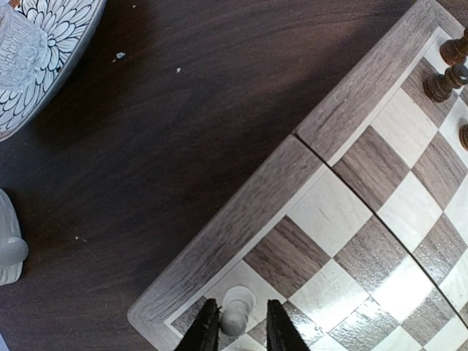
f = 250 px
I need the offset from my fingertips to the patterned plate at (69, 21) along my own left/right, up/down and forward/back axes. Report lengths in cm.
15.9 cm left, 15.7 cm up, 13.6 cm forward
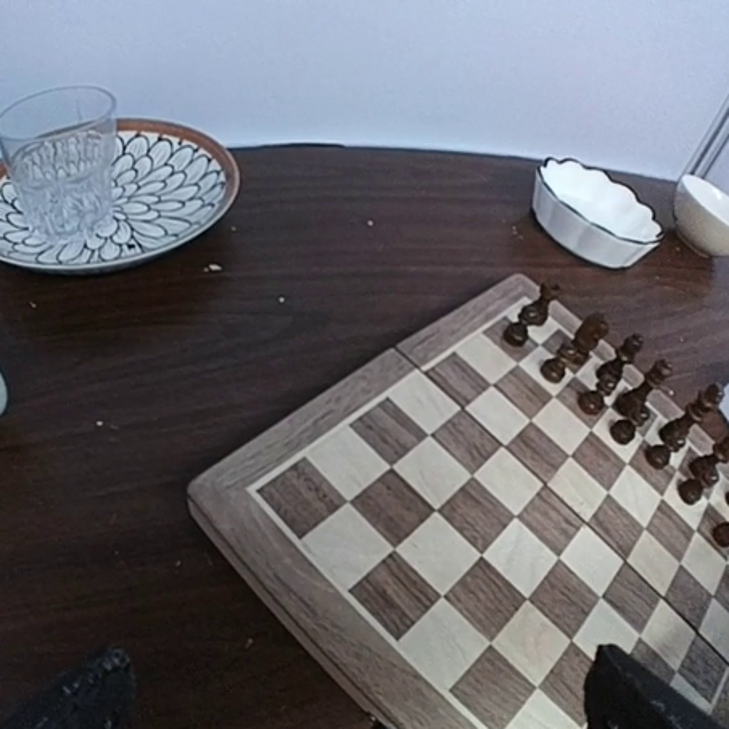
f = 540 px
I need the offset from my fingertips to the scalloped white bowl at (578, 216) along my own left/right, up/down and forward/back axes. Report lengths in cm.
19.0 cm right, 5.8 cm up, 39.9 cm forward
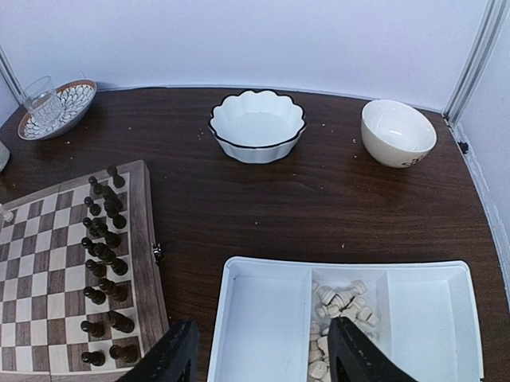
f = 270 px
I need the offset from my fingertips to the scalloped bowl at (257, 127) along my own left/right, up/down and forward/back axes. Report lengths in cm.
0.5 cm left, 0.8 cm up, 36.0 cm forward
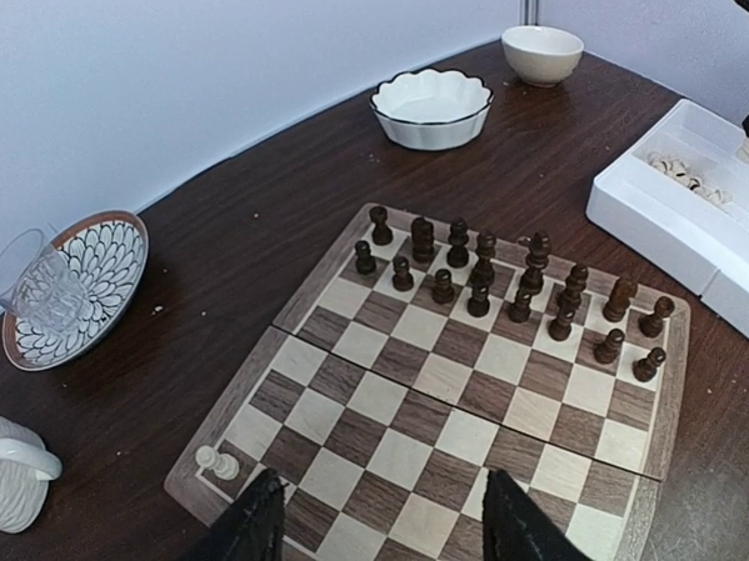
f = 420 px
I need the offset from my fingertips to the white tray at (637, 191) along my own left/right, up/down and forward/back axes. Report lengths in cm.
25.2 cm right, 1.2 cm up, 30.3 cm forward
